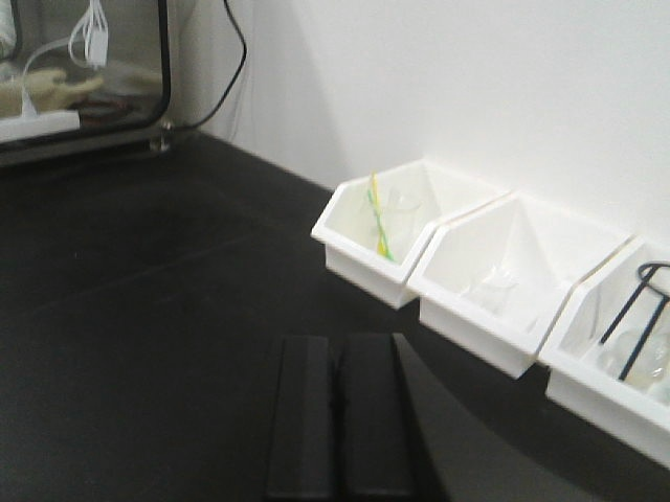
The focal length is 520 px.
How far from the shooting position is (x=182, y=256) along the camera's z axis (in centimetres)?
74.8

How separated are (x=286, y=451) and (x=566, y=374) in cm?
49.5

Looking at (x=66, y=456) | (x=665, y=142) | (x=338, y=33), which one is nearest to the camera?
(x=66, y=456)

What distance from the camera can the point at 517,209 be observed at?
0.737m

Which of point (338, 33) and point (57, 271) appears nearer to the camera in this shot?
point (57, 271)

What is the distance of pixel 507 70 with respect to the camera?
2.302 ft

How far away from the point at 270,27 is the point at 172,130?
28.2cm

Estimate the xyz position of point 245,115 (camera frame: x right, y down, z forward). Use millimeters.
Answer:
(-192, -256, 1119)

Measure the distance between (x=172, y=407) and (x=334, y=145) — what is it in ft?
1.933

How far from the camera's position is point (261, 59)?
40.98 inches

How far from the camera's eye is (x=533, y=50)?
0.673 metres

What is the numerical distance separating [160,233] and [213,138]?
0.448 m

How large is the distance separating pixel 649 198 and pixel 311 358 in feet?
2.112

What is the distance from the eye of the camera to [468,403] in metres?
0.532

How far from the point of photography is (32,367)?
1.719 ft

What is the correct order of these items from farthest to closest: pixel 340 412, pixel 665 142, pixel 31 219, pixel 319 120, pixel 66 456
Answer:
pixel 319 120 > pixel 31 219 > pixel 665 142 > pixel 66 456 > pixel 340 412

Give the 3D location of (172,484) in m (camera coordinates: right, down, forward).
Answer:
(-0.126, 0.194, 0.404)

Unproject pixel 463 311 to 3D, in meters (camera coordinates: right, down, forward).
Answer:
(0.139, 0.084, 0.561)

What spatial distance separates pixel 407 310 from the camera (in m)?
0.664

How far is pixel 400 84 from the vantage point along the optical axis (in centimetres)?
82.6

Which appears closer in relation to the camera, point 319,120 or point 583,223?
point 583,223

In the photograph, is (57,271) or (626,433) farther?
(57,271)

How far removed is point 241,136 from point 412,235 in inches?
20.94
